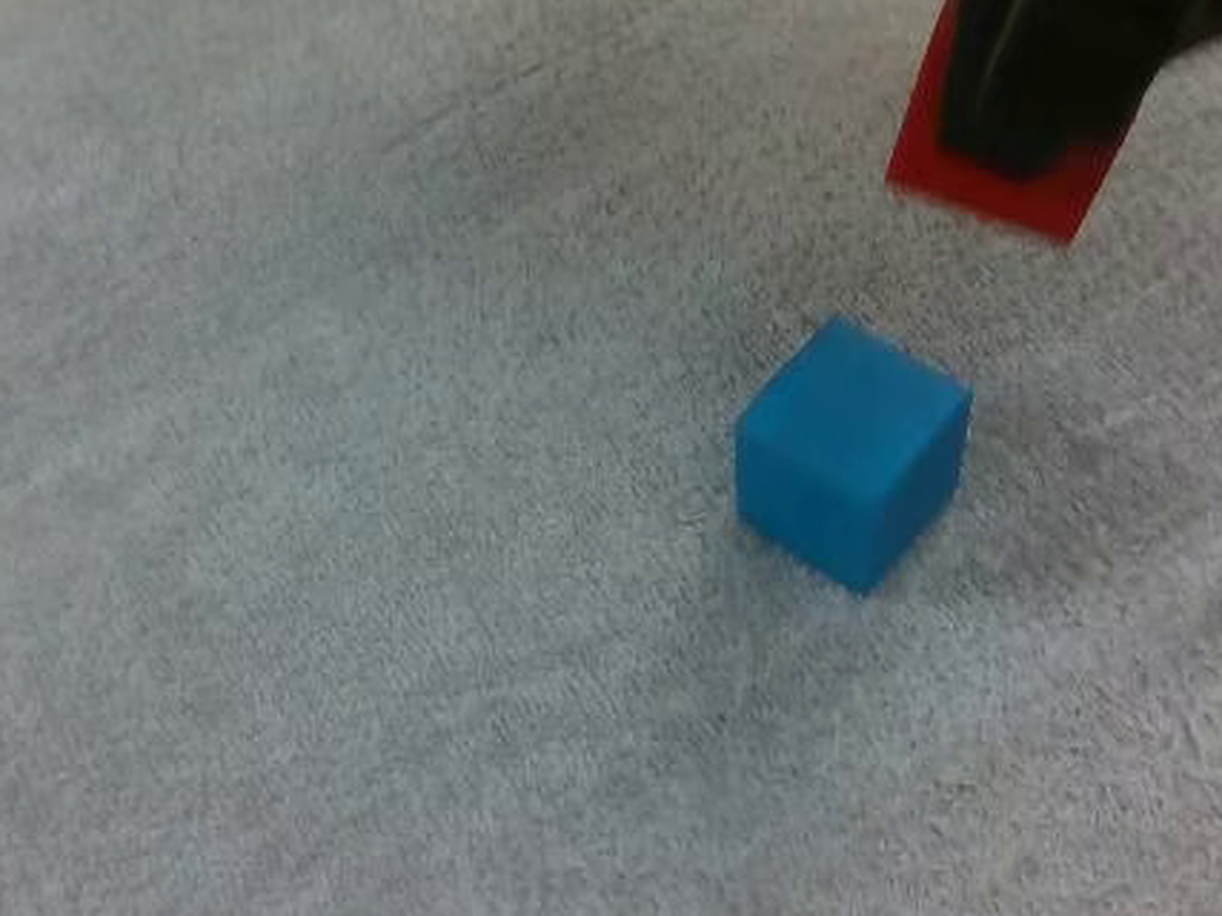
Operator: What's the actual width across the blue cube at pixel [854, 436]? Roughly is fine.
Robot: 5 cm.
